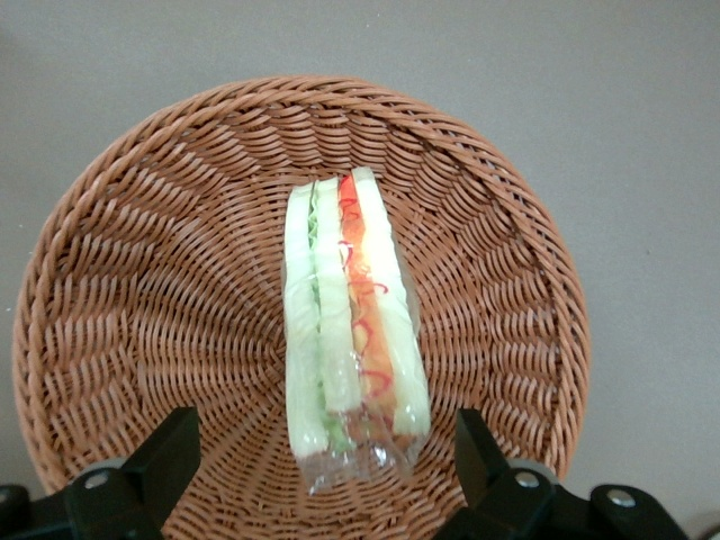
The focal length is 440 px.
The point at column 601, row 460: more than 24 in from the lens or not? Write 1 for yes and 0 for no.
0
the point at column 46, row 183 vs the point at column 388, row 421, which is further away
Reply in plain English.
Probably the point at column 46, row 183.
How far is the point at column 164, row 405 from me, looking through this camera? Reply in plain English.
Maybe 10.3 in.
